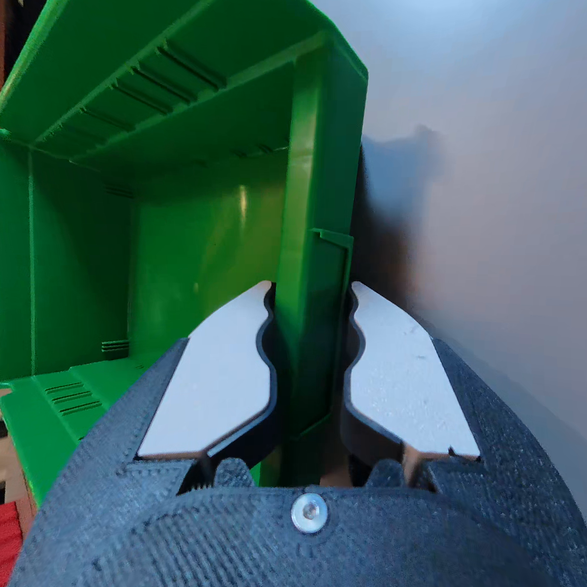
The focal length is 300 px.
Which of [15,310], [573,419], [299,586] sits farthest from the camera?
[15,310]

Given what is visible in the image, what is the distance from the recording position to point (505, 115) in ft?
0.352

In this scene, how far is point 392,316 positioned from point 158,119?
16.8 cm

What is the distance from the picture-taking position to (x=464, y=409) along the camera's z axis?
2.68 inches

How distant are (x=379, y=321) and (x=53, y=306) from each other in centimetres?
30.9

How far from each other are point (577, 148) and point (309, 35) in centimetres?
9.4

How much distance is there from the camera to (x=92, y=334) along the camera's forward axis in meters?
0.312

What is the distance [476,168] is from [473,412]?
0.306 ft

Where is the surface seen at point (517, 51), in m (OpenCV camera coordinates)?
(0.080, -0.085, 0.105)

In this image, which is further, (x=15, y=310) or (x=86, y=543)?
(x=15, y=310)

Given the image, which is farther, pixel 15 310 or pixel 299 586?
pixel 15 310

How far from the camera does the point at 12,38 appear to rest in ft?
3.877

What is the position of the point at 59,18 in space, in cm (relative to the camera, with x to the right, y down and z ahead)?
(-8.4, -10.0, 12.2)

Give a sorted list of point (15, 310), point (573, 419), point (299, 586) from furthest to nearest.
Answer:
point (15, 310)
point (573, 419)
point (299, 586)

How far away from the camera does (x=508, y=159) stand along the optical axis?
0.349 feet

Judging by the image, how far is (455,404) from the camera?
0.069 meters

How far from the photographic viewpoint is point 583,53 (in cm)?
9.3

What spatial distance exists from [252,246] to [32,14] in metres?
1.587

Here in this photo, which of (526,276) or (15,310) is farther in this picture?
(15,310)

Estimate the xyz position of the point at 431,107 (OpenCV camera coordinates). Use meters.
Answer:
(0.058, -0.077, 0.125)

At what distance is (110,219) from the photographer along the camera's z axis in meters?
0.314

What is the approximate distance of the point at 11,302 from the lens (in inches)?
10.61

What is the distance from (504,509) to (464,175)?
0.112 m
